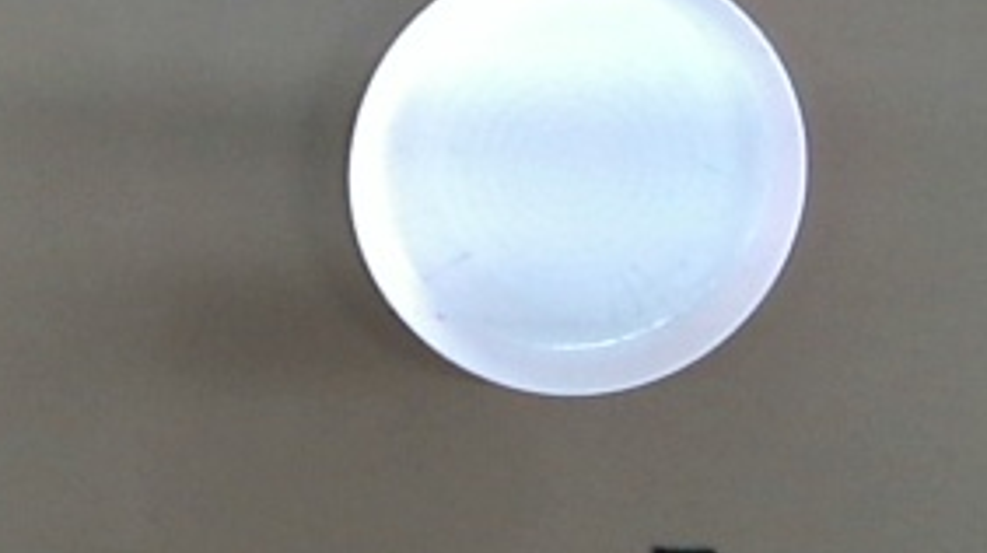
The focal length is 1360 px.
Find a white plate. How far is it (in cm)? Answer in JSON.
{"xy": [579, 152], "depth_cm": 56.1}
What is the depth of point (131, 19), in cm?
55.4
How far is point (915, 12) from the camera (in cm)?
55.5
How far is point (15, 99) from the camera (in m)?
0.559
